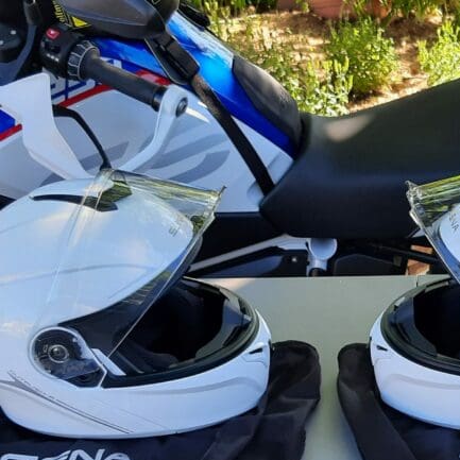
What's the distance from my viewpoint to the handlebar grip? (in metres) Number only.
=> 1.30
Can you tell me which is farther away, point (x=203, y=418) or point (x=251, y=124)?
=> point (x=251, y=124)
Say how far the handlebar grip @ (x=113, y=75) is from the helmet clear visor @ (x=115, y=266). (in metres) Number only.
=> 0.26
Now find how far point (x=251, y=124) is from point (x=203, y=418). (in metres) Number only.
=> 0.40
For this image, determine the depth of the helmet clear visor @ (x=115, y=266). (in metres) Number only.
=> 1.15
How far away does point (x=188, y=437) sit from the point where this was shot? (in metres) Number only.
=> 1.22
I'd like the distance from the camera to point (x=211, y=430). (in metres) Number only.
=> 1.22
